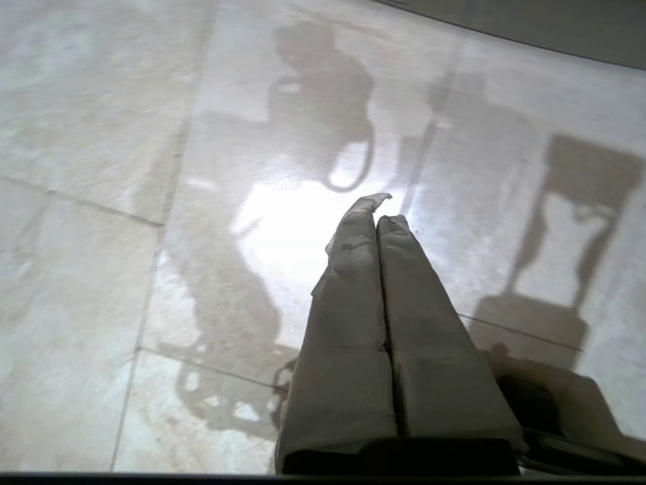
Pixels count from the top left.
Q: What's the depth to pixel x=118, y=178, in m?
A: approximately 0.660 m
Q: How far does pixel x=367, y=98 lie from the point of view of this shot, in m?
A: approximately 0.622 m
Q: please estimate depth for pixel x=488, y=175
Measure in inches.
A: approximately 24.9 in
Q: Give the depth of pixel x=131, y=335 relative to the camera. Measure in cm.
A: approximately 70.7 cm
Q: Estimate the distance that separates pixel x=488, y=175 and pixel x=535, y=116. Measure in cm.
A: approximately 10.3 cm
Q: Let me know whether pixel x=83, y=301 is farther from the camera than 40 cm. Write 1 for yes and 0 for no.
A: 1
